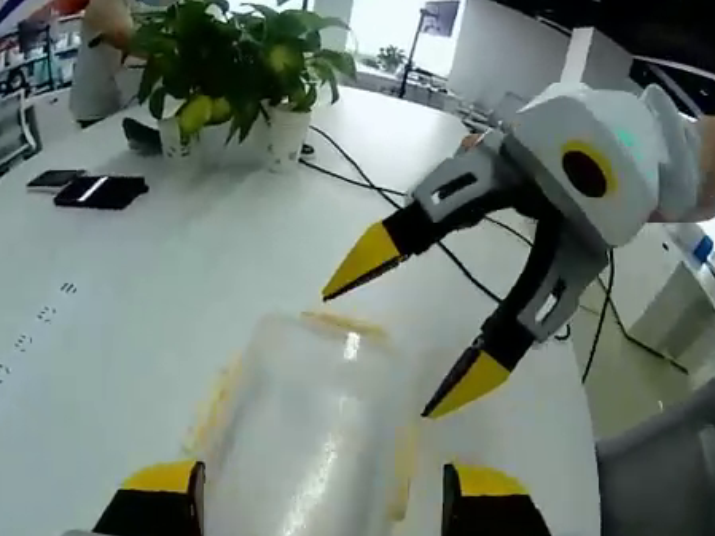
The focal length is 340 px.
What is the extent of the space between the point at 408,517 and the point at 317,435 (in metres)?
0.092

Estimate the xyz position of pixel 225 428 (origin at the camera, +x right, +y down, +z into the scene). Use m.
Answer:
(-0.094, 0.114, 0.208)

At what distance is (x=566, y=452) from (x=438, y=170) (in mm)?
291

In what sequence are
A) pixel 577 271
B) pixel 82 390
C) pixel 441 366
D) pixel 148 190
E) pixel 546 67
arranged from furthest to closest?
pixel 546 67 → pixel 148 190 → pixel 441 366 → pixel 82 390 → pixel 577 271

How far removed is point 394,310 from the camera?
34.5 centimetres

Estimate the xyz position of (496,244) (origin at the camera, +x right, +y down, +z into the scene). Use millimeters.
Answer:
(228, -44, 521)

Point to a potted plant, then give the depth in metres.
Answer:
(236,61), 0.388 metres

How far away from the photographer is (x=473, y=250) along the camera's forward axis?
485 mm

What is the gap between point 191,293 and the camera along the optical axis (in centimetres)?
30.1

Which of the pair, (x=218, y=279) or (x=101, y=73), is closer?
(x=218, y=279)

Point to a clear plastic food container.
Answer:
(300, 466)

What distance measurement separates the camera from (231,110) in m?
0.420

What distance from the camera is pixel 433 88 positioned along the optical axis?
3320 mm

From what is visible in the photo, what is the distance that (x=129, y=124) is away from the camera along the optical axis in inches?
19.57

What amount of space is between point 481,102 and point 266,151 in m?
4.401

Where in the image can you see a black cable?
(456,261)

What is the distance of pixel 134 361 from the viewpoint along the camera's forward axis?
227mm

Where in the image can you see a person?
[117, 29]

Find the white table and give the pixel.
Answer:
(61, 363)

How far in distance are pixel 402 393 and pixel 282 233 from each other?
0.245 meters

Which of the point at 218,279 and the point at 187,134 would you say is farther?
the point at 187,134

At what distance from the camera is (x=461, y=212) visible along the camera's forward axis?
0.163 meters

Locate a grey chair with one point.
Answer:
(666,506)
